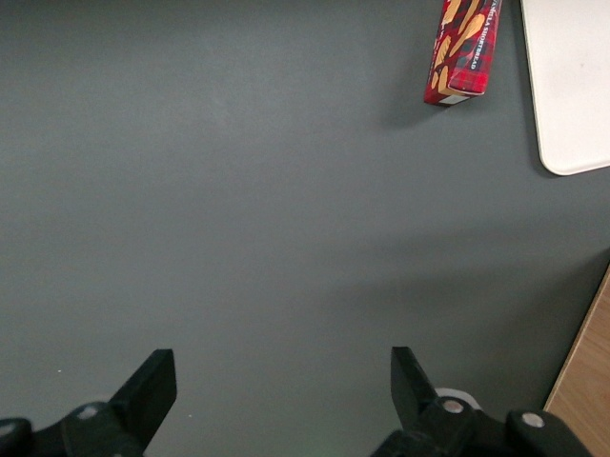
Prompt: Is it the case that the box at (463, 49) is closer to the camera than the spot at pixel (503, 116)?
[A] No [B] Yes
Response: B

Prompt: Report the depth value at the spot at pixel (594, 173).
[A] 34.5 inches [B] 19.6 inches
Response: B

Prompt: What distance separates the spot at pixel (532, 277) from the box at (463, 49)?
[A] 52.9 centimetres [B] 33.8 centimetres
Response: B

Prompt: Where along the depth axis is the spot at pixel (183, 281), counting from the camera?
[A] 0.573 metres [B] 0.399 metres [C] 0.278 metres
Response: A

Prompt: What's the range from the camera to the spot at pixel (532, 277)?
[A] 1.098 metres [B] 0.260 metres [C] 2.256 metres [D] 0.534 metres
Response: D

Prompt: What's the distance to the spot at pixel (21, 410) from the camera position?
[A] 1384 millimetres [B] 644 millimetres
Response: B

